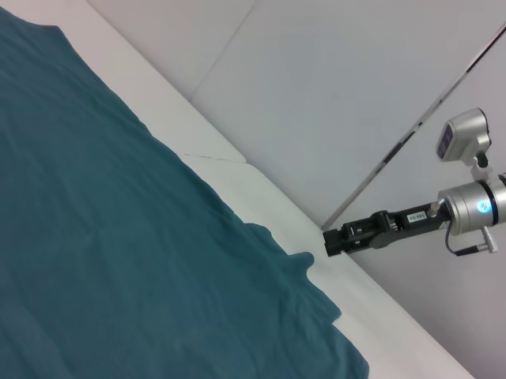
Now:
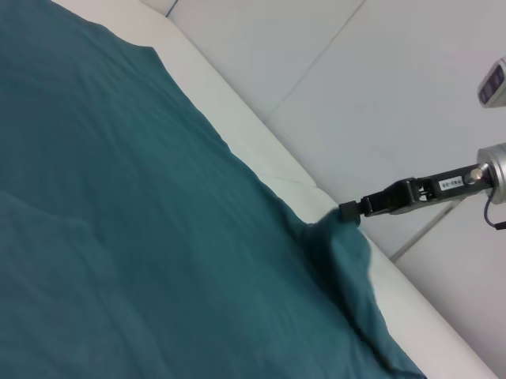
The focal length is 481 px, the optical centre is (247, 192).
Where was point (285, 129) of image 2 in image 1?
[210, 106]
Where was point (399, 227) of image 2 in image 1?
[329, 196]
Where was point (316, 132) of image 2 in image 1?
[242, 106]
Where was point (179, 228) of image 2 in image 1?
[88, 220]
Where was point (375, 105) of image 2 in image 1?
[298, 75]
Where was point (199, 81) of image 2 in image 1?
[114, 60]
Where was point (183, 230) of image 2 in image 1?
[93, 222]
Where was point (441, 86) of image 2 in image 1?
[359, 53]
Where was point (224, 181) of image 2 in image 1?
[143, 165]
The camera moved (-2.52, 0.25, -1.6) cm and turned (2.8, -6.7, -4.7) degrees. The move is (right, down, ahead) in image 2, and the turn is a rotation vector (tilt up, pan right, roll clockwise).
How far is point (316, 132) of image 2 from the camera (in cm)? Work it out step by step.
Match in image 1: (242, 106)
Lens distortion: small
With the camera's turn undone = (242, 106) rotated by (-2.8, 6.7, 4.7) degrees = (304, 132)
Parallax in x = 304 − 316 = -12 px
Pixels from centre = 304 − 247 = 57 px
Depth = (focal length × move right − pixels from centre × move ahead) / parallax = (481 × (-2.52) − 57 × (-1.6)) / (-12) = (-1212.12 − (-91.2)) / (-12) = -1120.92 / (-12) = 93.4 cm
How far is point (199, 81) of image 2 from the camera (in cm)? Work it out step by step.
Match in image 1: (114, 60)
Lens distortion: small
With the camera's turn undone = (114, 60) rotated by (-2.8, 6.7, 4.7) degrees = (184, 80)
Parallax in x = 184 − 199 = -15 px
Pixels from centre = 184 − 247 = -63 px
Depth = (focal length × move right − pixels from centre × move ahead) / parallax = (481 × (-2.52) − (-63) × (-1.6)) / (-15) = (-1212.12 − 100.8) / (-15) = -1312.92 / (-15) = 87.5 cm
